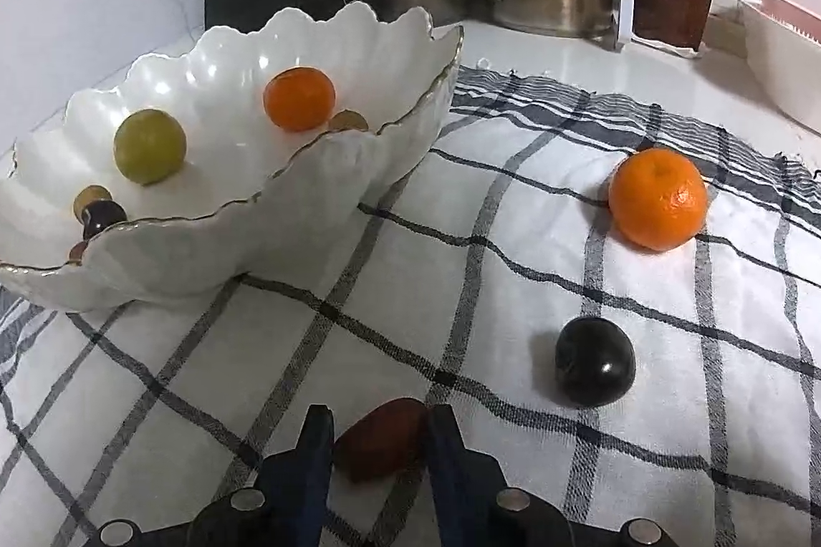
Operator: If someone who confuses left with right were asked to point at the object on the right here, which would they point at, the small red-brown fruit near x=380, y=438 or the dark plum?
Robot: The small red-brown fruit
Operator: Setting something down next to the green fruit near x=149, y=145 but not between the green fruit near x=149, y=145 and the dark plum, which side of the green fruit near x=149, y=145 should it go, left or right?
Robot: Left
Operator: If the picture were flipped upside down, would the orange near x=657, y=197 be above the dark plum?
Robot: No
Operator: Under the convention that brightness falls off with distance from the lens in a depth image, which object shows up more brightly, the dark plum or the green fruit near x=149, y=145?
Robot: The dark plum
